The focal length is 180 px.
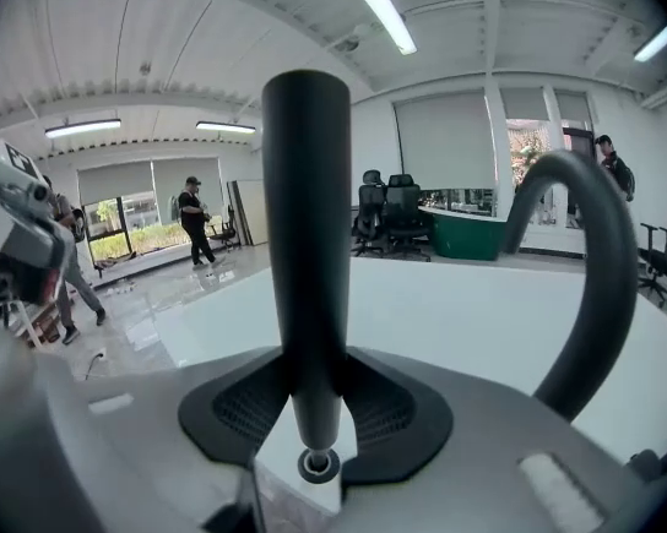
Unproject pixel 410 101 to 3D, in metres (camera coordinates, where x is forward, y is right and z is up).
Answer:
(2.362, 1.361, 2.779)

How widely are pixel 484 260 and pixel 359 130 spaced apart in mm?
2985

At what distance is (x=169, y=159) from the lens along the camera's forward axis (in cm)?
297.8

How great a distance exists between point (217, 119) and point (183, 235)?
2.820m

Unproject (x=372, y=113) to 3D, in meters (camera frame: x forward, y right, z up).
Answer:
(2.687, 0.740, 2.729)

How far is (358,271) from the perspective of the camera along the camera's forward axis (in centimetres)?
75.0

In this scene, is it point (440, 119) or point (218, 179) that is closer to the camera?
point (440, 119)

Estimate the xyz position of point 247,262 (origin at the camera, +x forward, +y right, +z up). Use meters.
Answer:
(3.203, -1.606, 0.061)

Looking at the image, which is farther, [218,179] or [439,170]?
[218,179]

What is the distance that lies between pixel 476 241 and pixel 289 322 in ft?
8.916

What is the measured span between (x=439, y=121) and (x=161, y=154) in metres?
5.630

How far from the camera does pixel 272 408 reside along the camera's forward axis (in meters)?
0.071

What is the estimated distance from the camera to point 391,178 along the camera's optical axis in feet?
7.749

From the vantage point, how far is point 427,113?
2.326m

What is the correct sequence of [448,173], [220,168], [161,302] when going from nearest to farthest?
1. [161,302]
2. [448,173]
3. [220,168]

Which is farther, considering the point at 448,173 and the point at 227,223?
the point at 227,223

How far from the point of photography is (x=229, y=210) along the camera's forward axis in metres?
4.016

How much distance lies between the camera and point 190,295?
2.077m

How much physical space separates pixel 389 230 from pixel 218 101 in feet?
11.094

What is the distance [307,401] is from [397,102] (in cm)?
389.2

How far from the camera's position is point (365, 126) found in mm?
2850

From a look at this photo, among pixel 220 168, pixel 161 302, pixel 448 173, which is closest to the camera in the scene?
pixel 161 302

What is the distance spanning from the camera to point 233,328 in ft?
1.402
